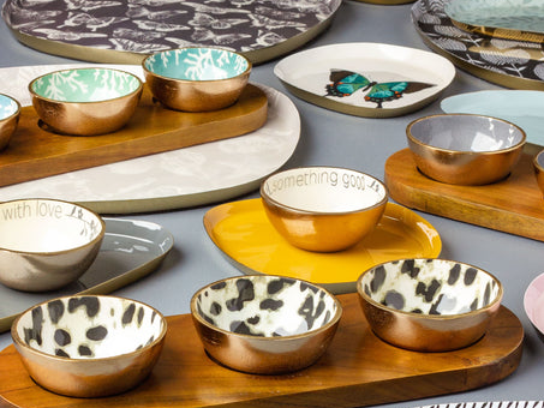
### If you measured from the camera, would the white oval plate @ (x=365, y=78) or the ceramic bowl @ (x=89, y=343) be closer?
The ceramic bowl is in front.

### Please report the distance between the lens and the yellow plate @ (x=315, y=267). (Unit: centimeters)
124.2 centimeters from the camera.

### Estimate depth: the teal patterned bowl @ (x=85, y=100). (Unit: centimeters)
144.6 centimeters from the camera.

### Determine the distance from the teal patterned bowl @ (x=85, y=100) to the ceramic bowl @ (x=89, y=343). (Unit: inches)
About 15.7 inches, straight-line.

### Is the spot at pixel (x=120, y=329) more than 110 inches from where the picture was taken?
no

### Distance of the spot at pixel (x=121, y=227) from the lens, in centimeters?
It's roughly 127.5 centimeters from the lens.

